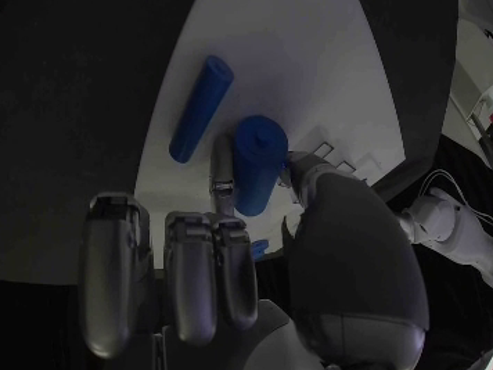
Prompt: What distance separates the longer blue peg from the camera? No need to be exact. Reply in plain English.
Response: Along the camera's viewing axis, the longer blue peg is 8cm out.

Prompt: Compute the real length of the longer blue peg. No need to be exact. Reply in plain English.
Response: The object referred to as the longer blue peg is roughly 5cm long.

